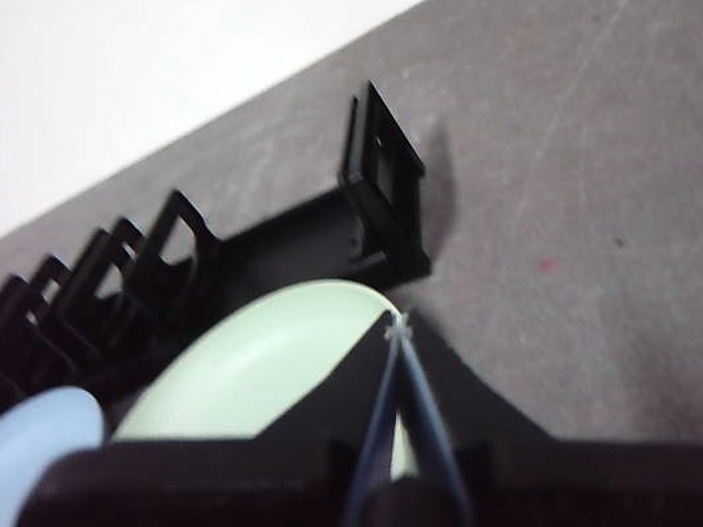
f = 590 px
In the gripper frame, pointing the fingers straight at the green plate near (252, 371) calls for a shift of 3.3 inches to the left and 5.3 inches down.
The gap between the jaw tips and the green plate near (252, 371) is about 8.9 inches.
